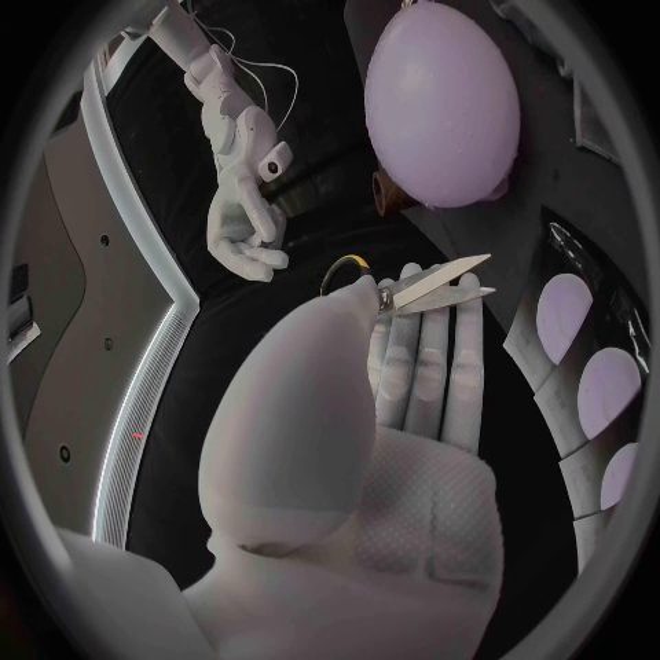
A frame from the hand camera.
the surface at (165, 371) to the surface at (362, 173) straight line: 184.7 cm.
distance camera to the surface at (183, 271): 130.2 cm.
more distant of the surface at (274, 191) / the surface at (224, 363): The surface at (274, 191).
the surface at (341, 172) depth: 111.1 cm.
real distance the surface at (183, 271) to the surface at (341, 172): 145.9 cm.
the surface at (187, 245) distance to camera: 119.6 cm.
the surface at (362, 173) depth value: 112.0 cm.
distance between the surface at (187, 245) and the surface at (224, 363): 94.6 cm.
